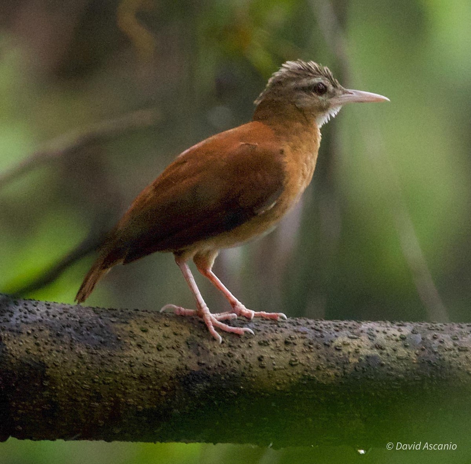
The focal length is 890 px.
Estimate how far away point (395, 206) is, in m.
0.454
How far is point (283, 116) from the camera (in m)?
0.419
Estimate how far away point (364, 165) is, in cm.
45.6
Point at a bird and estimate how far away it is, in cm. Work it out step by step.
Position in the image: (230, 189)
Opposite edges: (80, 302), (334, 78)
Span in pixels = √((334 − 80)² + (302 − 78)²) = 339 px
Real span ≈ 15.0 cm
Distance = focal length × real span ÷ span in pixels = 890 × 15.0 ÷ 339 = 39.4 cm
